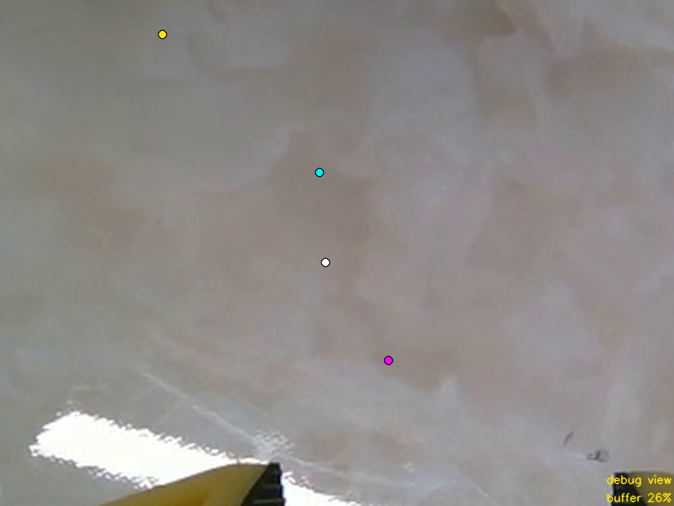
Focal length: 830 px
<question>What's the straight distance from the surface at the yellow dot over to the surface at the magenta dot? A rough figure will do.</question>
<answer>0.09 metres</answer>
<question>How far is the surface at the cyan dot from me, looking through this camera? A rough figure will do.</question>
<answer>0.18 metres</answer>
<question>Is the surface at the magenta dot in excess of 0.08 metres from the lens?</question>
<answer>yes</answer>
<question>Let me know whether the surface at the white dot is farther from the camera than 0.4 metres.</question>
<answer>no</answer>
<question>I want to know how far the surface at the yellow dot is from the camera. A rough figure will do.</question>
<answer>0.17 metres</answer>
